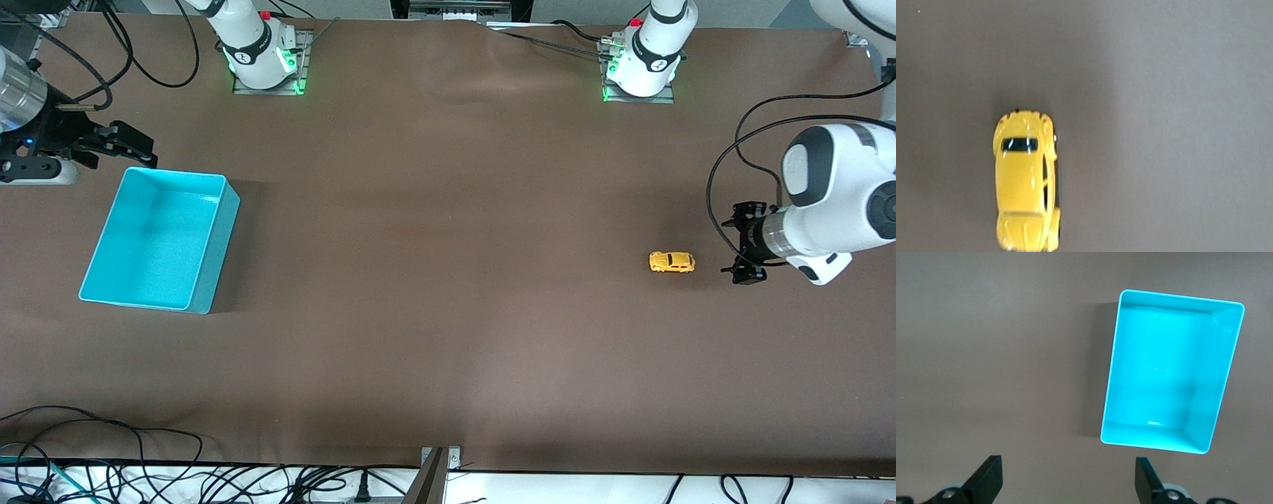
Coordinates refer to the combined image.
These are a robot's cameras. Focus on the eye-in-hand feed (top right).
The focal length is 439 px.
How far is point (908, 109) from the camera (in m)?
0.349
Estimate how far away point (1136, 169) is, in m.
0.321
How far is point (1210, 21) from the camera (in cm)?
30.0
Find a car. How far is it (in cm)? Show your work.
Pixel: (1027, 195)
Endpoints: (995, 183), (1057, 180)
Size in the image = √((1057 - 995)² + (183 - 180)²) = 62 px
True size ≈ 4.5 cm
Depth = focal length · true size / size in the image = 439 · 4.5 / 62 = 31.9 cm
